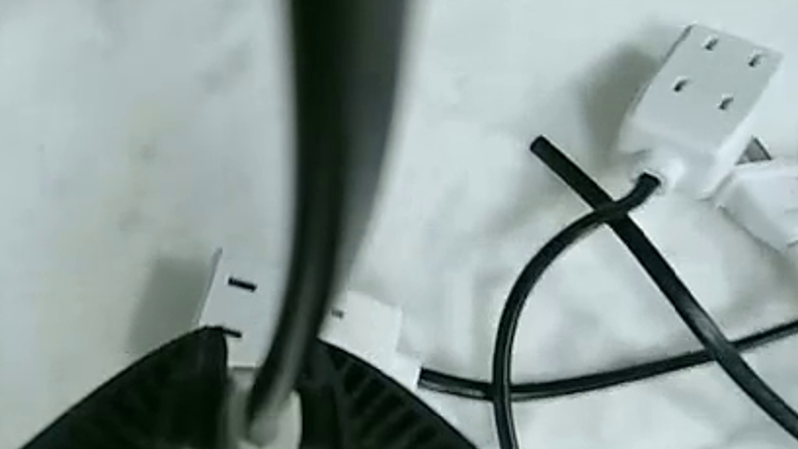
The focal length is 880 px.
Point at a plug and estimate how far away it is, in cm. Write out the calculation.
Location: (685, 131)
Opposite edges: (649, 82), (751, 136)
Apparent size = sqrt((751 - 649)^2 + (136 - 82)^2) = 115 px
Real size ≈ 3.2 cm
Depth = focal length * real size / apparent size = 880 * 3.2 / 115 = 24.5 cm
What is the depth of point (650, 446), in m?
0.220
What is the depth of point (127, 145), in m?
0.246
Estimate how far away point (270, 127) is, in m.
0.251
